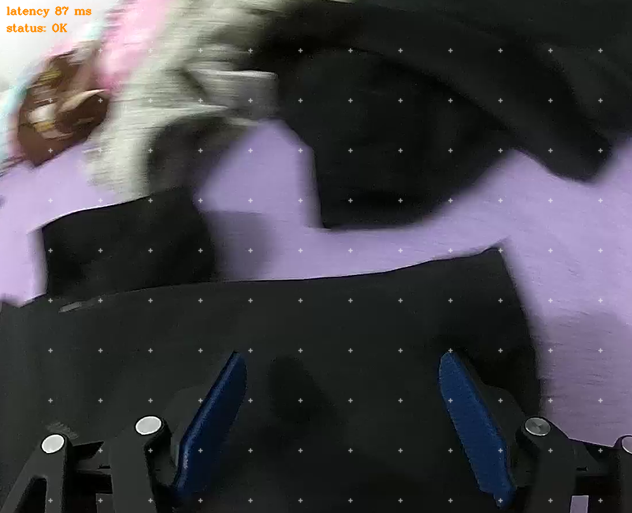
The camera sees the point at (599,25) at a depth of 15.3 cm.
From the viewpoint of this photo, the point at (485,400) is 7.9 cm away.
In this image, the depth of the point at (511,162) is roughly 20.4 cm.
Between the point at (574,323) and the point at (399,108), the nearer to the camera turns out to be the point at (574,323).
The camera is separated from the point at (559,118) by 17.4 cm.
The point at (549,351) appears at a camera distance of 14.1 cm.
